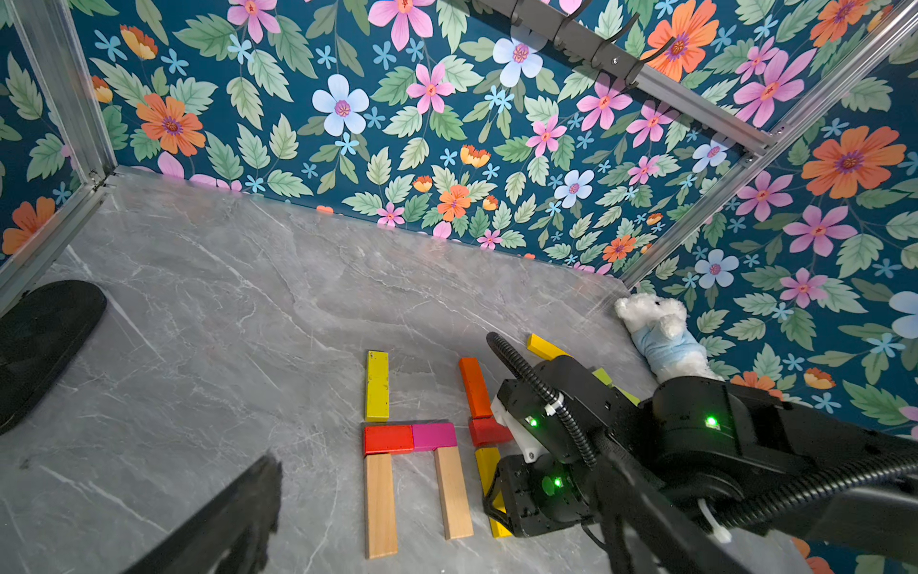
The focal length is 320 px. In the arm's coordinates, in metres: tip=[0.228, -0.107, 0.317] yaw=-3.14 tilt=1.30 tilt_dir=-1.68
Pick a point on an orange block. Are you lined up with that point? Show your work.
Orange block: at (474, 388)
Where the gripper would land if lowered vertically: below the picture
Error right in the picture ≈ 0.165 m
Error up in the picture ≈ 0.221 m
Picture right, in the arm's axes = (cos(yaw), sin(yaw)) = (cos(-3.14), sin(-3.14)) = (-1.000, -0.002)
Picture up, in the arm's axes = (-sin(yaw), cos(yaw)) = (0.002, -1.000)
Move = error right × picture right + error up × picture up = 0.165 × (-1.000, -0.002) + 0.221 × (0.002, -1.000) = (-0.165, -0.221) m
Goal = tip + move = (0.228, -0.107) + (-0.165, -0.221) = (0.063, -0.328) m
Length of the move = √((-0.165)² + (-0.221)²) = 0.276 m
Lined up (within 0.02 m)? 0.276 ≥ 0.02, so no
